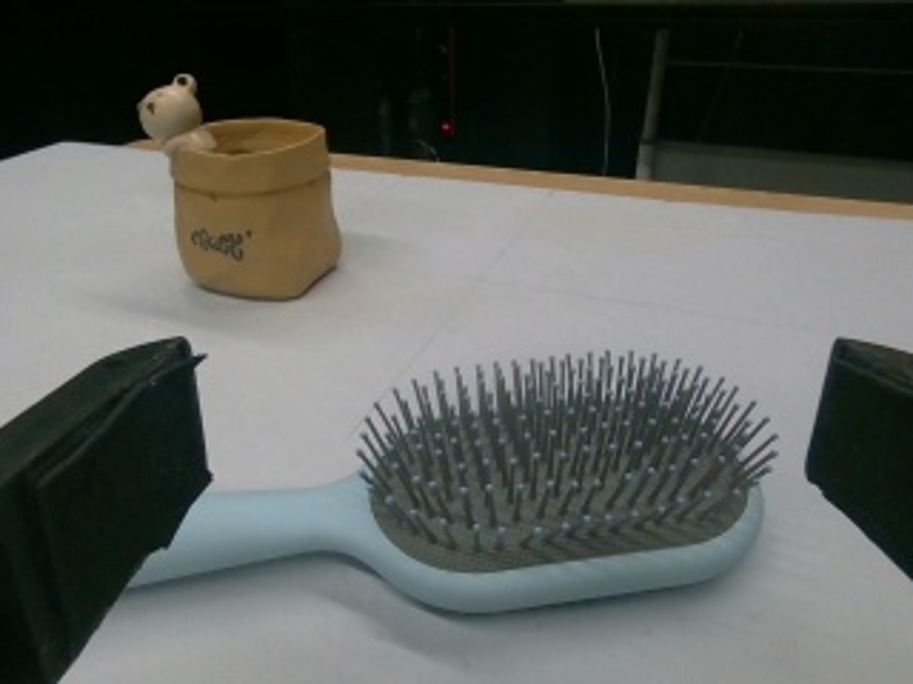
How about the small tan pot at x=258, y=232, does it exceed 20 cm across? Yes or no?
No
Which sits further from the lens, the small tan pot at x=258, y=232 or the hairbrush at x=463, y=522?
The small tan pot is the more distant one.
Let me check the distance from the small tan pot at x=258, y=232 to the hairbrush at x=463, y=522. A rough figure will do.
They're about 19 cm apart.
